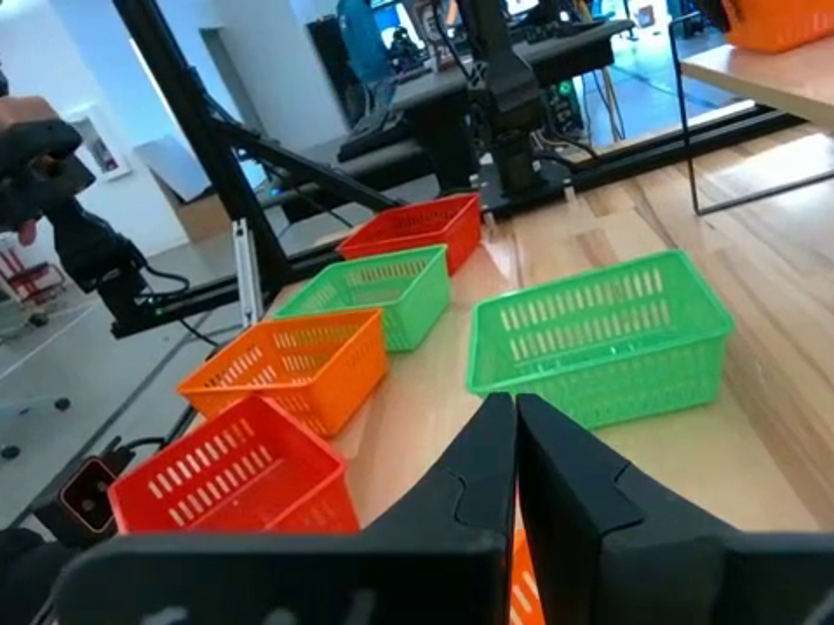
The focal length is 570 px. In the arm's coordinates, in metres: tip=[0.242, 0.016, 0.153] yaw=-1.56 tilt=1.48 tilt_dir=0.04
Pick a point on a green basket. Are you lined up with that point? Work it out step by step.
Green basket: at (599, 340)
Where the gripper would land if lowered straight down: below the image
Offset right in the image ≈ 0.038 m
Offset up in the image ≈ 0.269 m
Image right, in the arm's axes = (cos(yaw), sin(yaw)) = (cos(-1.56), sin(-1.56)) = (0.011, -1.000)
Image up, in the arm's axes = (-sin(yaw), cos(yaw)) = (1.000, 0.011)
Move = offset right × image right + offset up × image up = 0.038 × (0.011, -1.000) + 0.269 × (1.000, 0.011) = (0.269, -0.035) m
New position = tip + move = (0.242, 0.016) + (0.269, -0.035) = (0.511, -0.019) m
Distance to move = √(0.269² + (-0.035)²) = 0.271 m
Lined up (within 0.02 m)? 0.271 ≥ 0.02, so no
